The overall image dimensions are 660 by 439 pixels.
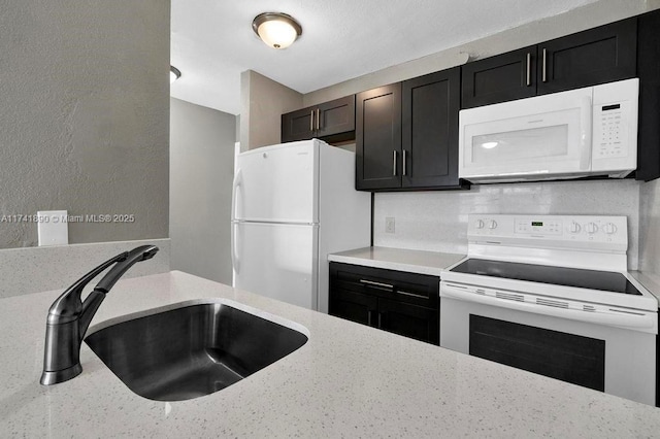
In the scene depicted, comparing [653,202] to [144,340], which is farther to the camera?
[653,202]

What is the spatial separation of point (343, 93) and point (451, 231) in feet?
5.57

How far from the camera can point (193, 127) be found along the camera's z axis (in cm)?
370

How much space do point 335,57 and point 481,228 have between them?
181 centimetres

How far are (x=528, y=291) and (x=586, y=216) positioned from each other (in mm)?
800

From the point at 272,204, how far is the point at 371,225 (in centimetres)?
98

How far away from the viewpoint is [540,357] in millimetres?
1365

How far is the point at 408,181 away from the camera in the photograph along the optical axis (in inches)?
86.7

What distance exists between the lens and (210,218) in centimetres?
388

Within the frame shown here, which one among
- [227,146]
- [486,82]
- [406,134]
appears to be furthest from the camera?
[227,146]

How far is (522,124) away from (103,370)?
6.83 feet

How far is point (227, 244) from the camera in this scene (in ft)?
13.3

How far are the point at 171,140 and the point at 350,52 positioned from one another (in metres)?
2.32

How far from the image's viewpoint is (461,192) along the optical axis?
228 cm

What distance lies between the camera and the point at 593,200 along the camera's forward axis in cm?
180

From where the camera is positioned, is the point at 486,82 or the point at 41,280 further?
the point at 486,82

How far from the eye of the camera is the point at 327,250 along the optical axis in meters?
2.19

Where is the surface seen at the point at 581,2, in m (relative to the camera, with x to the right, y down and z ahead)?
(1.54, -1.33, 1.80)

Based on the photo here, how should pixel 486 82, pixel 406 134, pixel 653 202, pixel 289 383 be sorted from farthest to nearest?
pixel 406 134
pixel 486 82
pixel 653 202
pixel 289 383

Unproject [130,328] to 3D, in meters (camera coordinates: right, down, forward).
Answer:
(-0.55, 0.30, 0.81)

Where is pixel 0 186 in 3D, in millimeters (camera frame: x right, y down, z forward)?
(-1029, -105, 921)

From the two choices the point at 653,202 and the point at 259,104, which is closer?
the point at 653,202

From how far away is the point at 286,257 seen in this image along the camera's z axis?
2.18m
